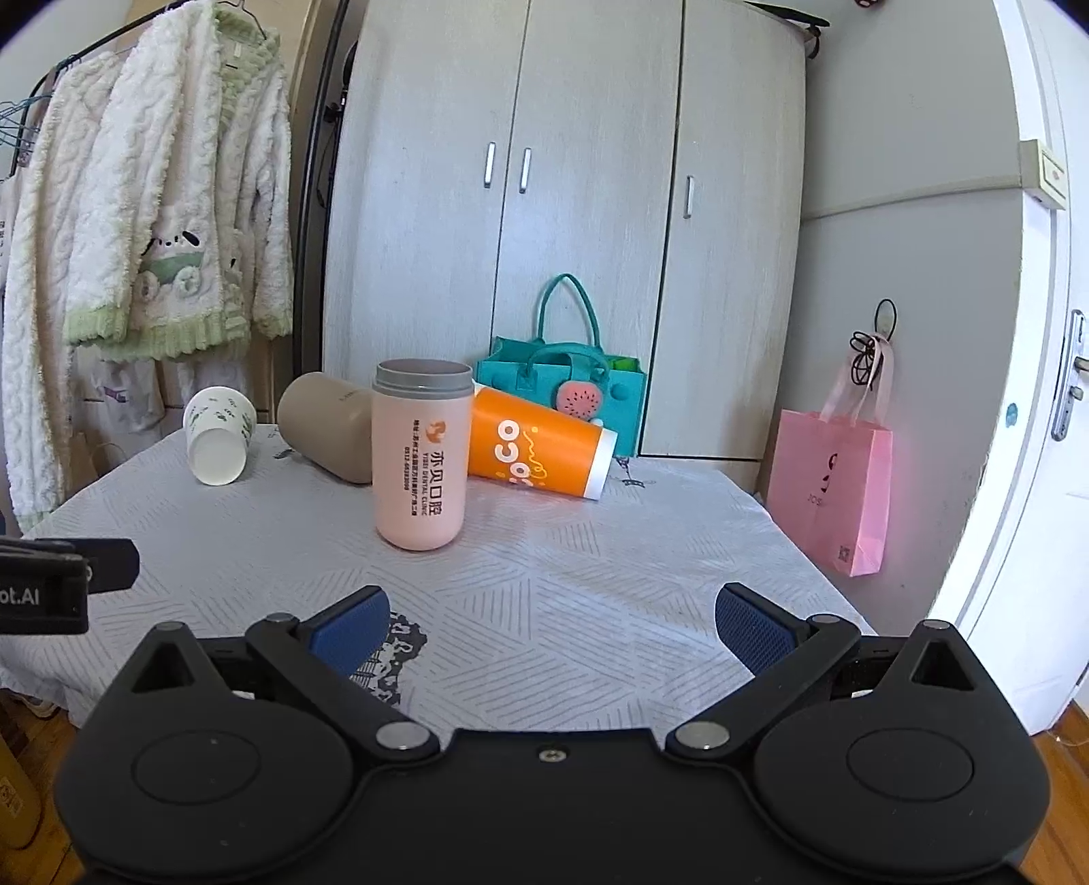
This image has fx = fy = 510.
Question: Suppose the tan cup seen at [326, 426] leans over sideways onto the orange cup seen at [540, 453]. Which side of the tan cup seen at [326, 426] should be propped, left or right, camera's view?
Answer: right

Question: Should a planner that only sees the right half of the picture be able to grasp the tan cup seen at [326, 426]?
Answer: no

